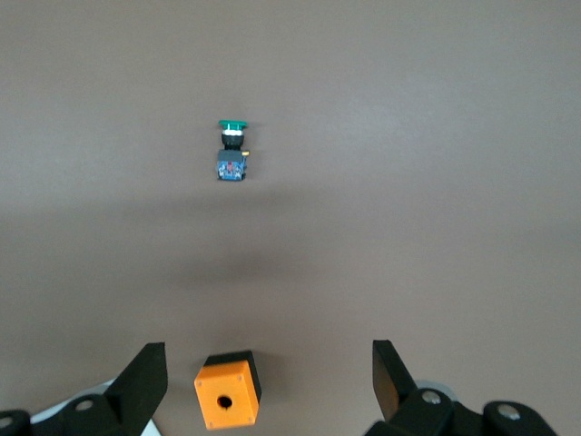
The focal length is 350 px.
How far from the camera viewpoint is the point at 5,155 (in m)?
0.511

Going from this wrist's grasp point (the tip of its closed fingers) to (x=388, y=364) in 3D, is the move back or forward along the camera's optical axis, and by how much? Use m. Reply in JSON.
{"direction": "back", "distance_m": 0.038}

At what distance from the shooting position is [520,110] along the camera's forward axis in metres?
0.445

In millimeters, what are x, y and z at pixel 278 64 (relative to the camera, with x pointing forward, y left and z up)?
(460, 19, 203)

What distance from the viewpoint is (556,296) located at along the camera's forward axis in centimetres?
48.4

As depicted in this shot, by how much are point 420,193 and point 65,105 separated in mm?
510

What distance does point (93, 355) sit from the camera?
1.841ft

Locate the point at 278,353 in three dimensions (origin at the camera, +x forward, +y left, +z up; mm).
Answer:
(535, 22, -205)

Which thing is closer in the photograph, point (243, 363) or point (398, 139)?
point (398, 139)

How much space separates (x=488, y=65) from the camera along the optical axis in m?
0.439

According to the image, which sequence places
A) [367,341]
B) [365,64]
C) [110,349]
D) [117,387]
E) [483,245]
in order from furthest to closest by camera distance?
[110,349] > [367,341] > [483,245] > [365,64] > [117,387]

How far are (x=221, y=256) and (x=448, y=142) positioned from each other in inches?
13.79

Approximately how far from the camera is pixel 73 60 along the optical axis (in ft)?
1.573

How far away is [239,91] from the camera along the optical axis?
47.0 cm

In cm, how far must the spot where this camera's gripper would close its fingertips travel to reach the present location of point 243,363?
37.7

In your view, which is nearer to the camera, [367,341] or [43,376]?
[367,341]

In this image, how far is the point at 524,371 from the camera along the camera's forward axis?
508 mm

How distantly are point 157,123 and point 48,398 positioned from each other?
0.494 m

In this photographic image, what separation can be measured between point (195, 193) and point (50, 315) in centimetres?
31.6

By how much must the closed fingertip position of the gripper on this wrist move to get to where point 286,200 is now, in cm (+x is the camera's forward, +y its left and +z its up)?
(32.8, -0.2, 8.6)

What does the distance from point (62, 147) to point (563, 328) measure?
2.496 ft

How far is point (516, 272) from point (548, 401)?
0.683ft

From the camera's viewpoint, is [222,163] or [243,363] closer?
[222,163]

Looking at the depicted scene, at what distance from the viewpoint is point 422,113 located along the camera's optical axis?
45.6cm

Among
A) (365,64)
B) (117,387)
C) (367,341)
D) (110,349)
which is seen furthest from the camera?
(110,349)

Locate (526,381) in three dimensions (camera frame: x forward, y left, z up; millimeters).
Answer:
(510, -344, -237)

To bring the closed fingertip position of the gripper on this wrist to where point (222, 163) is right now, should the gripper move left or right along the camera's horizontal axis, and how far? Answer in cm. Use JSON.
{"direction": "left", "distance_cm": 8.1}
